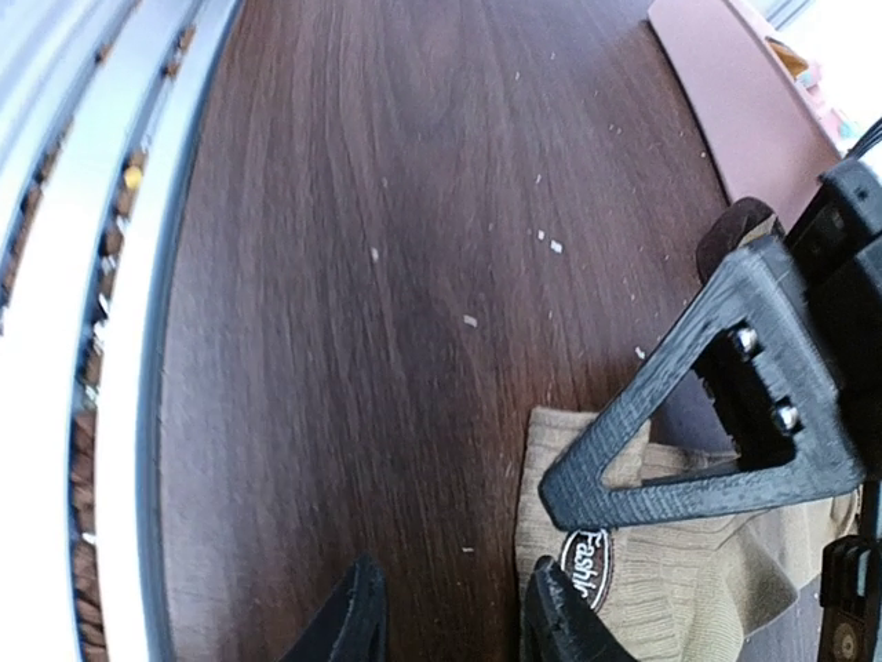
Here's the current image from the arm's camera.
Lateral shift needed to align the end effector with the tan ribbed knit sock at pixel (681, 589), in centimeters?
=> Right by 7.8 centimeters.
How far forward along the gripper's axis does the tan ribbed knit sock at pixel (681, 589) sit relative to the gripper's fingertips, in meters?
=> 0.020 meters.
